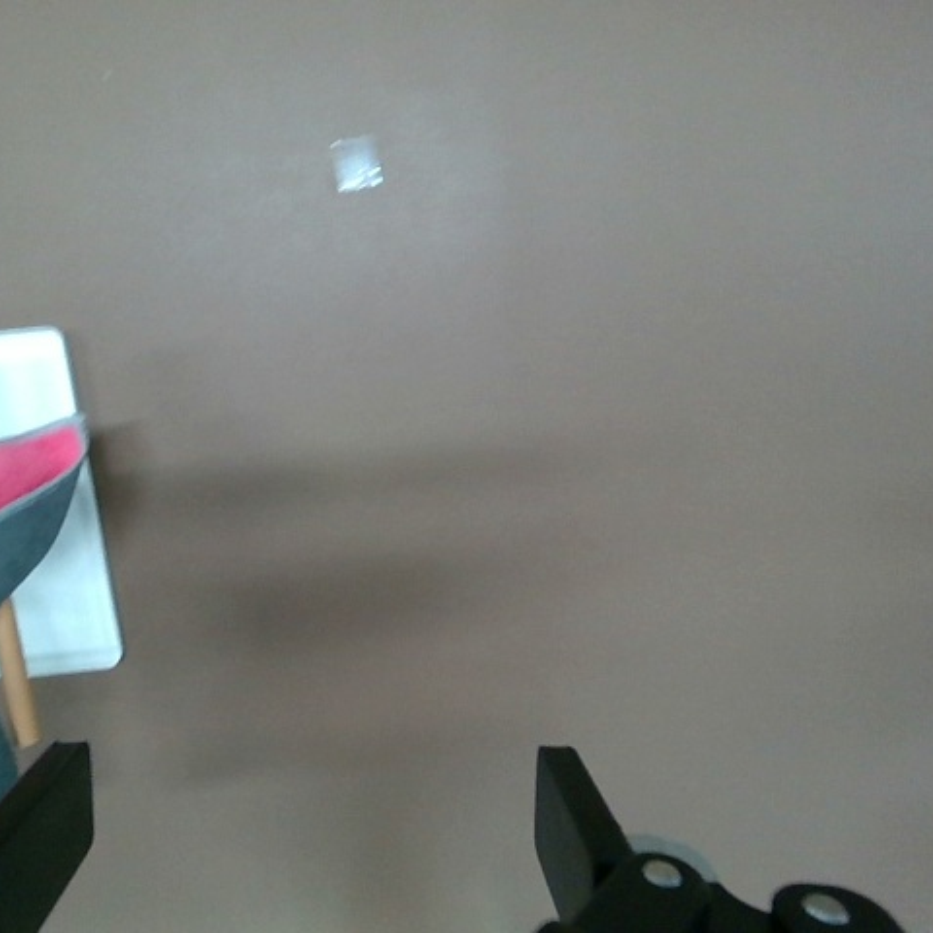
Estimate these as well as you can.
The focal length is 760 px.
(1) For a grab at the centre of this view, which way should the robot correct to get the white tray at column 16, row 370, left or right?
(A) left (B) right
Solution: A
(2) Were the photo reflected across its vertical midline, where would the white tray at column 16, row 370 end up, right or left?
(A) left (B) right
Solution: B
